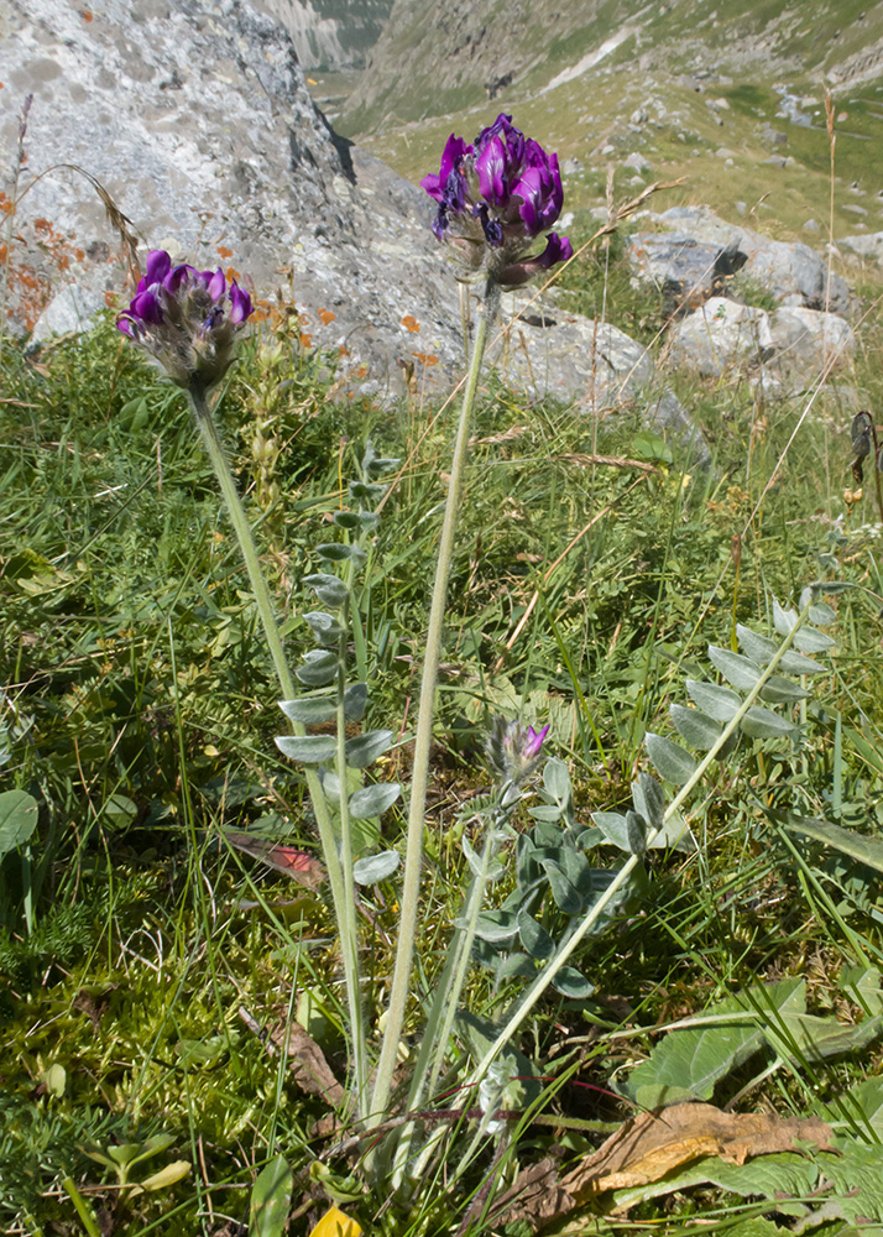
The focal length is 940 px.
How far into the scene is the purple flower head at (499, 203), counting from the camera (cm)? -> 16.6 cm or so.
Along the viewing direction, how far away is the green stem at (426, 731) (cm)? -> It's roughly 16.5 cm from the lens.
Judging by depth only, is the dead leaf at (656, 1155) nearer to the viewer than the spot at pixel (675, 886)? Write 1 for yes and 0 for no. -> 1
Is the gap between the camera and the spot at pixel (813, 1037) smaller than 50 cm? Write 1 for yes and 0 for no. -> 1
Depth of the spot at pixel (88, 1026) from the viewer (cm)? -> The camera is 19.8 cm from the spot at pixel (88, 1026).
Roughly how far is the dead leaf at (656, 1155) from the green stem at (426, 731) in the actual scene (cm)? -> approx 9.6 cm
